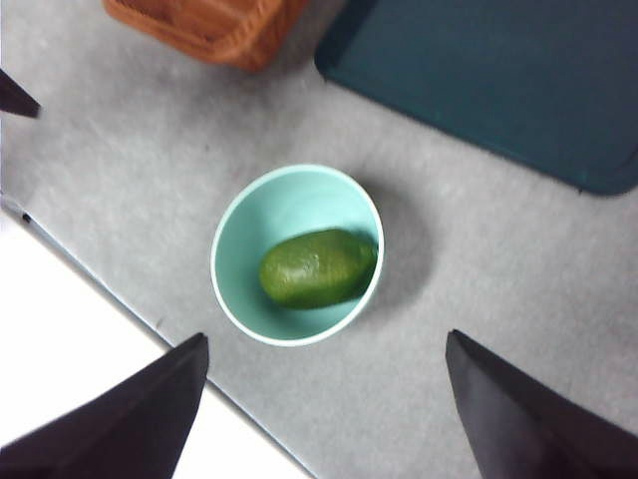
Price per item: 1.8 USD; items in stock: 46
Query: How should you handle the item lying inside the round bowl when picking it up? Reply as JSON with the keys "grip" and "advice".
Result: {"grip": "gentle", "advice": "Close your fingers slowly around its middle and lift straight up, clear of the rim."}
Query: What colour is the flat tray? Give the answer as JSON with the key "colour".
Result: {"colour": "dark blue-green"}
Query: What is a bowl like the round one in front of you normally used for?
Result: Holding or serving food
Query: depth from camera for the spot at pixel (571, 197)
[centimetres]
Result: 29.6
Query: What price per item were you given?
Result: The price per item is 1.8 USD.
